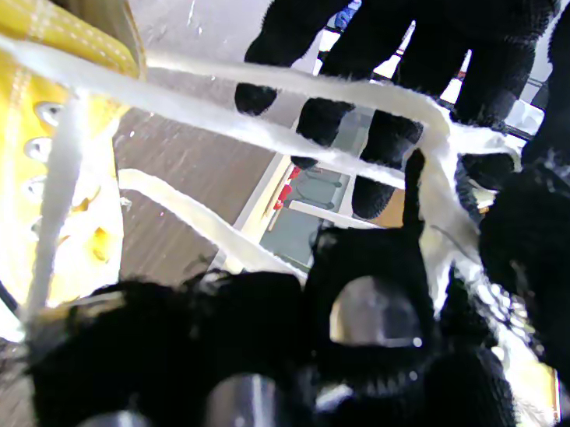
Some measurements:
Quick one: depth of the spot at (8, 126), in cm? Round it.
13cm
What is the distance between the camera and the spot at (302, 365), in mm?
67mm
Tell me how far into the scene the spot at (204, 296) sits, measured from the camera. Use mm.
75mm
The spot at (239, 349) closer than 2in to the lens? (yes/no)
no
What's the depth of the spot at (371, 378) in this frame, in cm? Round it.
6cm
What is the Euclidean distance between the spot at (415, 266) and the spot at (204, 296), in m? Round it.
0.04m
